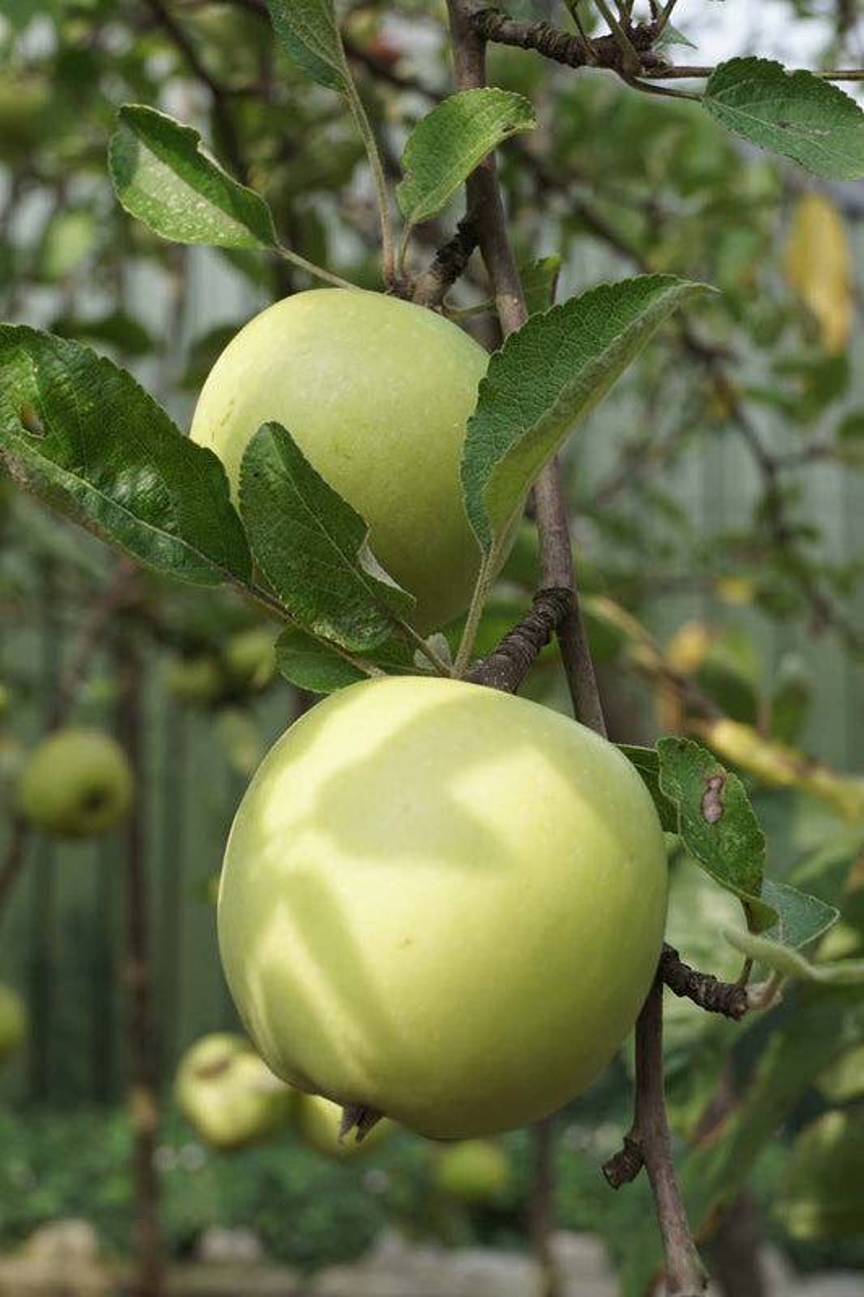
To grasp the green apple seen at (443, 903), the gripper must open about 76 millimetres.
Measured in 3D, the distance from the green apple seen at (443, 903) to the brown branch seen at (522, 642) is 53 millimetres.
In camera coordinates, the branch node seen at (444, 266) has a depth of 433 millimetres.
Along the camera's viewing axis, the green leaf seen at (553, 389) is 363 millimetres out.
